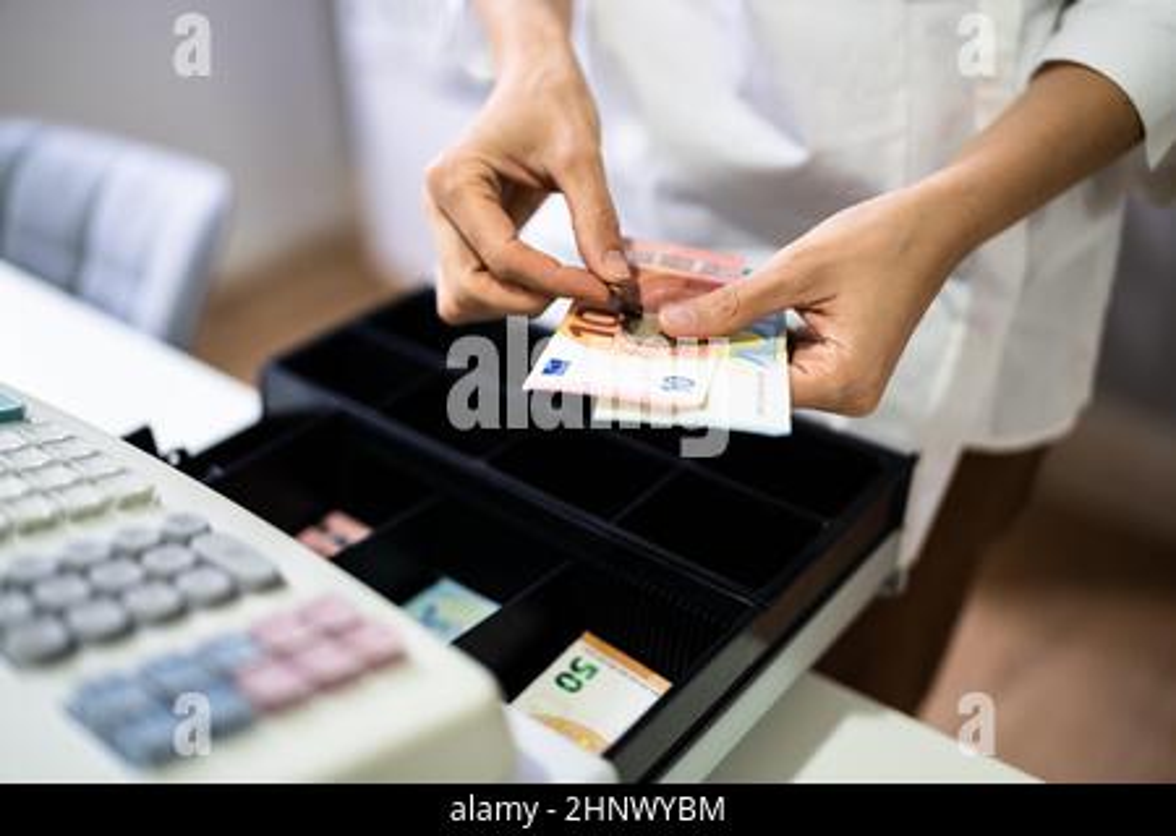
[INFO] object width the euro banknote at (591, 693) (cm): 7.5
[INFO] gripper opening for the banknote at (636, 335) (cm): 6.2
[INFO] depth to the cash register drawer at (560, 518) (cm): 85.6
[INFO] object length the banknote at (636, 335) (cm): 11.5
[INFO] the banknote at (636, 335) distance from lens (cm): 82.3
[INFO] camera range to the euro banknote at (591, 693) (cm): 84.6
